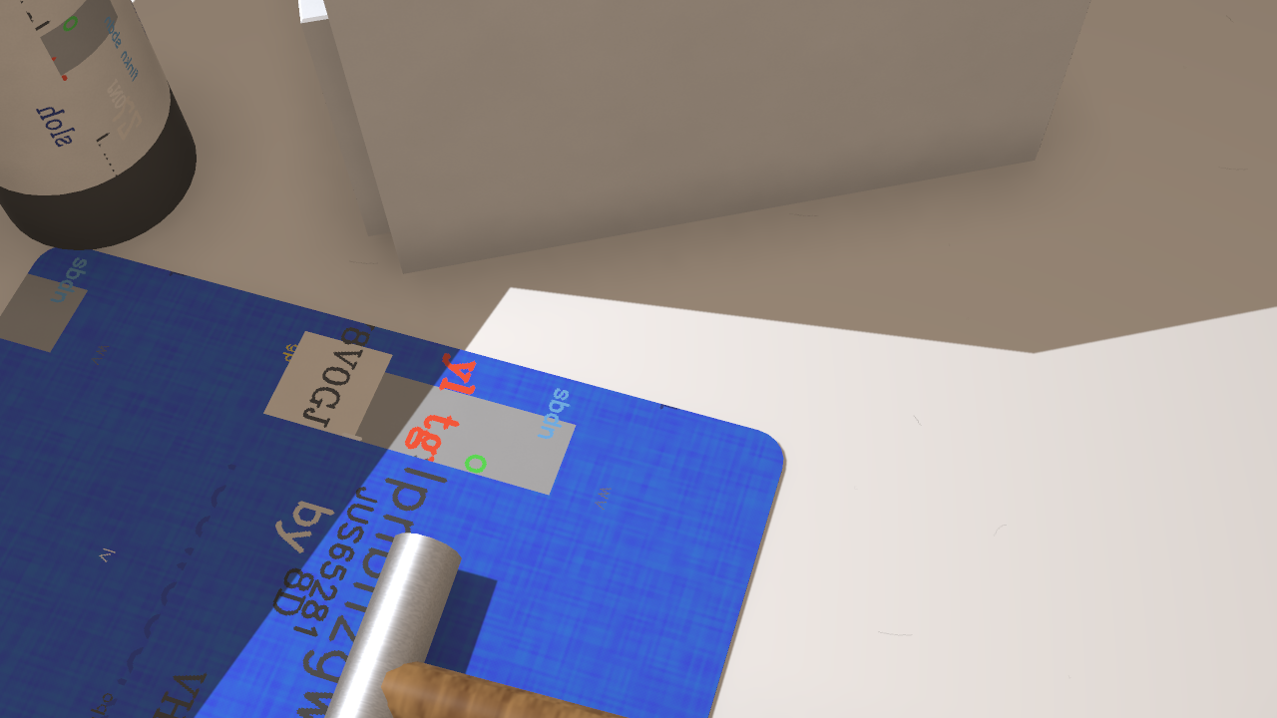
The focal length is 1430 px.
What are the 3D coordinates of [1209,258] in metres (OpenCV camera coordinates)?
(0.246, -0.043, 0.618)

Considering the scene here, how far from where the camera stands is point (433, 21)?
1.637 ft

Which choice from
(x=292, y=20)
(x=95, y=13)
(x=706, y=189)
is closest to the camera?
(x=95, y=13)

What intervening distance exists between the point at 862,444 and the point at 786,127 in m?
0.134

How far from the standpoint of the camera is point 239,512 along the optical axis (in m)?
0.565

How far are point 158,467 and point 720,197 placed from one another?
26.0cm

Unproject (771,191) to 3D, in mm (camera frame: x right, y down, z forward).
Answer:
(58, -73, 626)

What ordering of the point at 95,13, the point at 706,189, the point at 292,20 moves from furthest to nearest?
1. the point at 292,20
2. the point at 706,189
3. the point at 95,13

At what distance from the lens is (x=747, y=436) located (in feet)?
1.893

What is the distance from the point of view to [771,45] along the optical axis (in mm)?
545

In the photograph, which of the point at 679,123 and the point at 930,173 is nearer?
the point at 679,123

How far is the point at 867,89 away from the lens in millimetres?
579

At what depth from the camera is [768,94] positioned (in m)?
0.569

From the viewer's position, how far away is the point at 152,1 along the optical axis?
708mm

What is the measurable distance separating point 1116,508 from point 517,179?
271mm

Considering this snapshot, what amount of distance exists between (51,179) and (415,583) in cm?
23.3

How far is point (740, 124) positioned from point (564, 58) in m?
0.089

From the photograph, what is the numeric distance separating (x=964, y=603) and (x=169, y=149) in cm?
38.3

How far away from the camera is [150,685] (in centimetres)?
53.0

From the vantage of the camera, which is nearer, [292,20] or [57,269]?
[57,269]

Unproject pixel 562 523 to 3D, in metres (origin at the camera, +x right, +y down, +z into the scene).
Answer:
(-0.030, 0.064, 0.559)

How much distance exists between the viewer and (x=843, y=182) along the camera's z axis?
0.631 m
